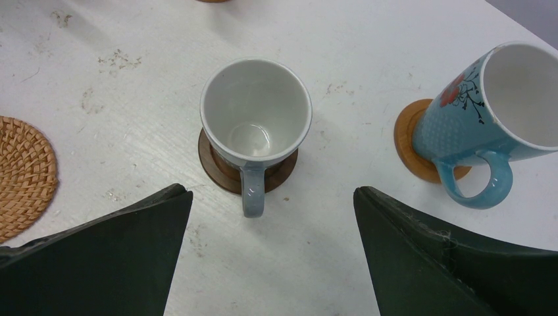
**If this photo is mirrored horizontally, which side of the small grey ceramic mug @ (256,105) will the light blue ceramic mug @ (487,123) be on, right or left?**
left

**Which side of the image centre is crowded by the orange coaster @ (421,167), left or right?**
right

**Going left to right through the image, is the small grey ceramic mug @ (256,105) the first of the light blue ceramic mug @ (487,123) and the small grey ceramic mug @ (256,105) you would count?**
yes

